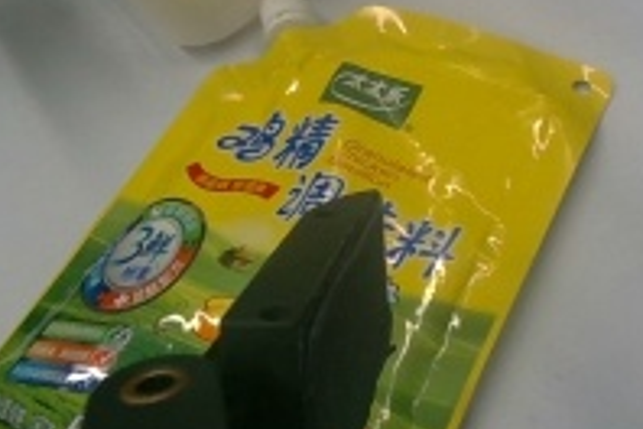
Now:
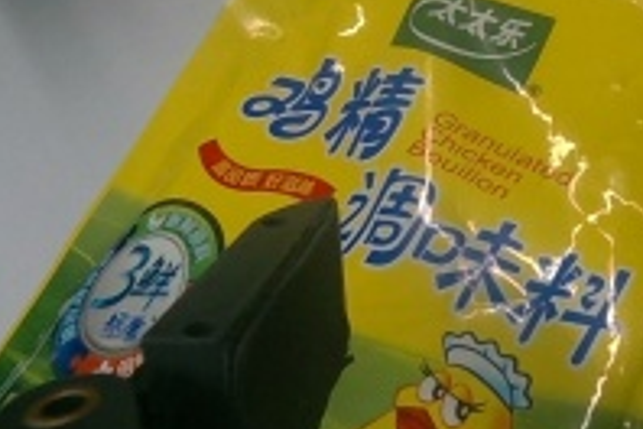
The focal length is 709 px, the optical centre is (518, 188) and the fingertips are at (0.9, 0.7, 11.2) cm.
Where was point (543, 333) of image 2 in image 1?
[407, 263]
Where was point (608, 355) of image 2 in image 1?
[445, 273]
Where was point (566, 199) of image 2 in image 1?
[426, 189]
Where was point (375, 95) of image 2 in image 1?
[307, 132]
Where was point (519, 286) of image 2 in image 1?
[394, 238]
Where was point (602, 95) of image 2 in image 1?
[450, 131]
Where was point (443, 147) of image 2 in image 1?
[350, 159]
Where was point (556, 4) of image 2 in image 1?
[425, 78]
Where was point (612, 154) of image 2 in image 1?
[454, 164]
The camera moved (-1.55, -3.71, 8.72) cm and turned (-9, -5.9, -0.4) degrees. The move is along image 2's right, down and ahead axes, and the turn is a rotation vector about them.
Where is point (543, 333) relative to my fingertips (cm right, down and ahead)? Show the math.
Match in image 1: (407, 263)
Lens distortion: small
With the camera's turn undone = (407, 263) rotated by (9, 5.9, 0.4) degrees = (481, 151)
Parallax in y = 151 - 333 = -182 px
Pixels from centre = 151 - 188 = -37 px
Depth = (focal length * move down - pixels from centre * move ahead) / parallax = (709 * (-3.71) - (-37) * 8.72) / (-182) = (-2630.39 - (-322.64)) / (-182) = -2307.75 / (-182) = 12.7 cm
Right of the camera = (x - centre x) * depth / focal length = (543 - 518) * 12.7 / 709 = 0.4 cm
Down from the camera = (y - centre y) * depth / focal length = (333 - 188) * 12.7 / 709 = 2.6 cm
Offset = (right, down, depth) - fingertips = (0.4, 2.6, 12.7) - (0.9, 0.7, 11.2) = (-0.5, 1.9, 1.5) cm
Would closing now pinch that exact spot? no
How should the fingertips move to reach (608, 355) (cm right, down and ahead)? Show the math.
Match in image 1: (445, 273)
Lens distortion: small
With the camera's turn undone = (445, 273) rotated by (9, 5.9, 0.4) degrees = (518, 161)
Parallax in y = 161 - 355 = -194 px
Pixels from centre = 161 - 188 = -27 px
Depth = (focal length * move down - pixels from centre * move ahead) / parallax = (709 * (-3.71) - (-27) * 8.72) / (-194) = (-2630.39 - (-235.44)) / (-194) = -2394.95 / (-194) = 12.3 cm
Right of the camera = (x - centre x) * depth / focal length = (608 - 518) * 12.3 / 709 = 1.6 cm
Down from the camera = (y - centre y) * depth / focal length = (355 - 188) * 12.3 / 709 = 2.9 cm
Offset = (right, down, depth) - fingertips = (1.6, 2.9, 12.3) - (0.9, 0.7, 11.2) = (0.7, 2.2, 1.1) cm
Would closing now pinch that exact spot? no
